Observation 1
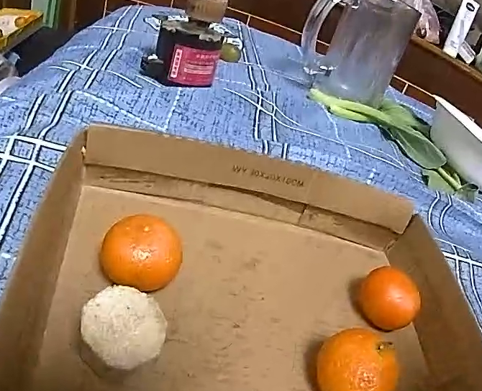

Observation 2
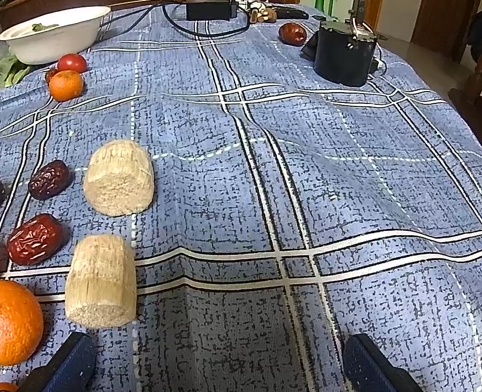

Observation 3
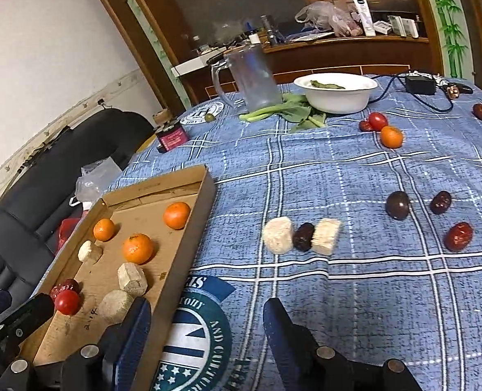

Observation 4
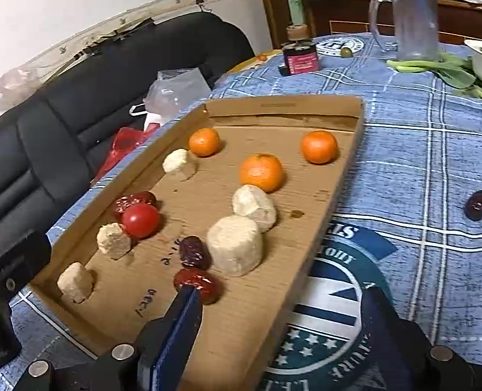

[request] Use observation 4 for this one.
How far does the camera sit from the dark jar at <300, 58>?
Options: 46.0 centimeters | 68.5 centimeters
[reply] 46.0 centimeters
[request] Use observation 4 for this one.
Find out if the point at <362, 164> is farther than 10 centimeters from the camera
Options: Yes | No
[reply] Yes
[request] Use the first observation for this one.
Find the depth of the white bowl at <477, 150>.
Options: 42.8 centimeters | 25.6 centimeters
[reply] 42.8 centimeters
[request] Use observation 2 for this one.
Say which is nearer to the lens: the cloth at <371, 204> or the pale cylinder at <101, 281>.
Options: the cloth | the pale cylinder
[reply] the pale cylinder
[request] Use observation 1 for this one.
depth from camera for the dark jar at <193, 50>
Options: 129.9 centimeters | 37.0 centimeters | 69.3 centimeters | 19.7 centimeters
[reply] 37.0 centimeters
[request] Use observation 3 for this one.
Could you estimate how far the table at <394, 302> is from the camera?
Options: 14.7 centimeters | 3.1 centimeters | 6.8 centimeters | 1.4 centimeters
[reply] 14.7 centimeters
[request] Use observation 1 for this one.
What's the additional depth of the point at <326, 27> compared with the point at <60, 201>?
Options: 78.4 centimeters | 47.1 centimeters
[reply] 78.4 centimeters
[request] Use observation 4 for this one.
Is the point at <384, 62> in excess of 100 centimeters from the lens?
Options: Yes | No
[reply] No
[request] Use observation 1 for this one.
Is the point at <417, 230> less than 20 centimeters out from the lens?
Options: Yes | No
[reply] No
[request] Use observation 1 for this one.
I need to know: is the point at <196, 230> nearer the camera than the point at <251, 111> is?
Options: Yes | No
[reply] Yes
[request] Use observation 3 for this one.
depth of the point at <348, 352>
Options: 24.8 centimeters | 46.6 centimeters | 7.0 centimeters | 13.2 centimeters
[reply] 13.2 centimeters
